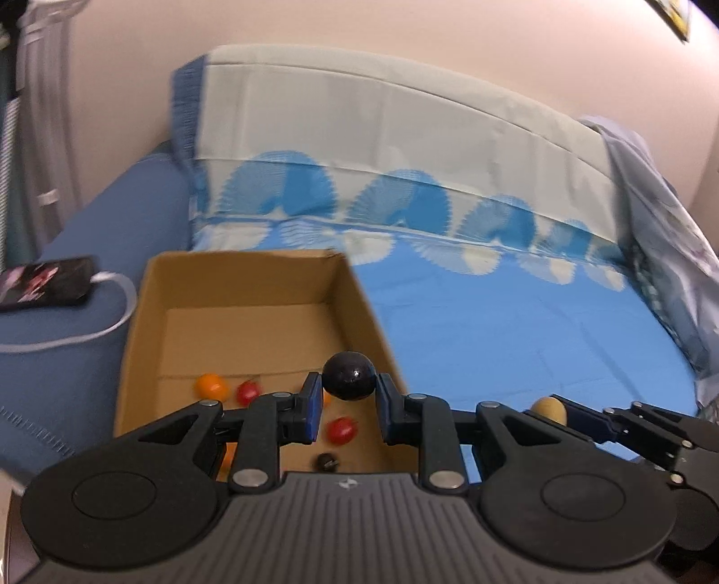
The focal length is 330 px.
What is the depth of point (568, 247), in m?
0.928
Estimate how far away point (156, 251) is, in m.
0.448
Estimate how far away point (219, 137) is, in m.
0.615
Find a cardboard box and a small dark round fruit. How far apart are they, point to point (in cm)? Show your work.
Cardboard box: at (265, 317), depth ≈ 50.3 cm
Small dark round fruit: at (348, 373), depth ≈ 14.2 cm
Gap in the image plane ≈ 13.0 cm
Depth gap = 50.3 − 14.2 = 36.1 cm
Distance = √(gap in the image plane² + depth gap²) = √(13.0² + 36.1²) = 38.4 cm
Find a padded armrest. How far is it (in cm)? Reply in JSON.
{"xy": [81, 398], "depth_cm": 23.6}
